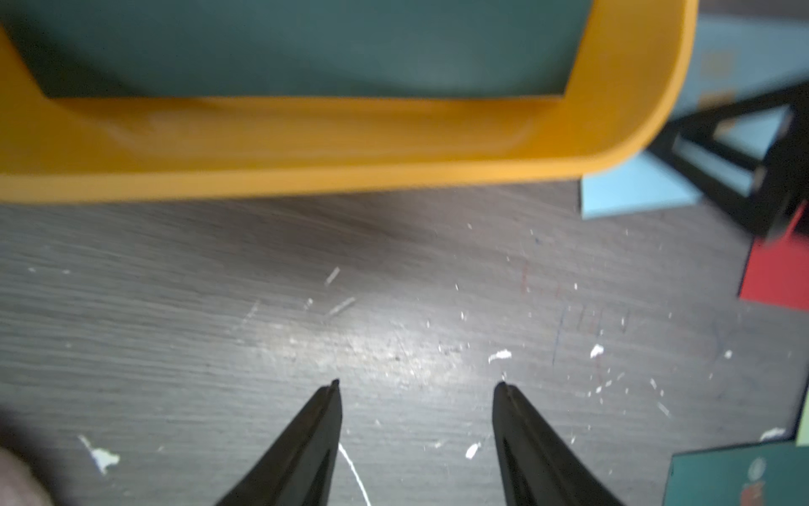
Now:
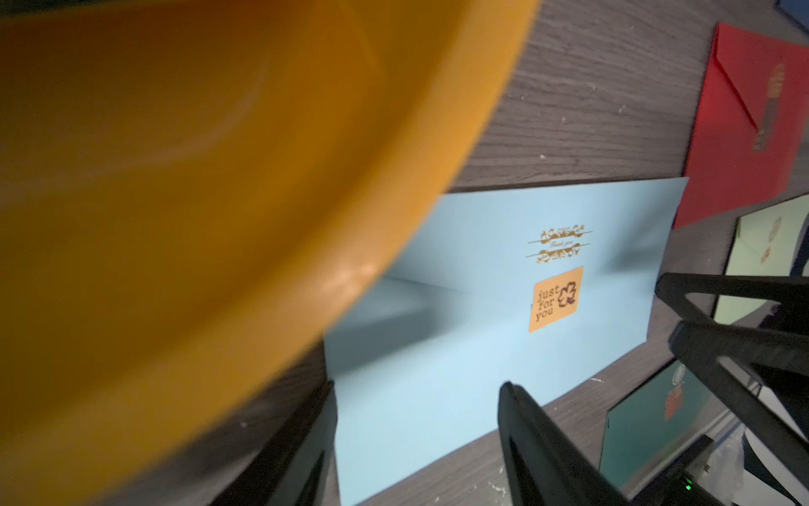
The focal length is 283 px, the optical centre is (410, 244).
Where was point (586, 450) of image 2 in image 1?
[648, 486]
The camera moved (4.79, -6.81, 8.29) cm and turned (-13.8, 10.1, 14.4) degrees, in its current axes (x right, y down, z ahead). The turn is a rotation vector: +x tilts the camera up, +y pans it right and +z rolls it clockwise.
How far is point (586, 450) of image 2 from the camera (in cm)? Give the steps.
Match in image 1: (648, 486)
Lens distortion: small, but non-square pixels can throw off triangulation
Depth by eye: about 20.4 cm
